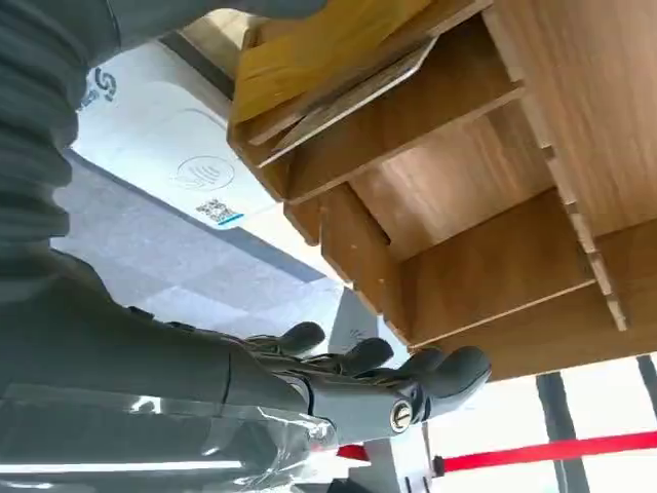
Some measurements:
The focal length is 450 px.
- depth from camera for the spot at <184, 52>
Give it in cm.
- 20.6 centimetres
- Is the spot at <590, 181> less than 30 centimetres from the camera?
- yes
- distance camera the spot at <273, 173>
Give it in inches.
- 7.3 inches
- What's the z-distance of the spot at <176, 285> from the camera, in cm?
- 222.2 centimetres
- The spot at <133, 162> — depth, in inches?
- 9.5 inches
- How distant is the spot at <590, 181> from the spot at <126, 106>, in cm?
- 21.6 centimetres
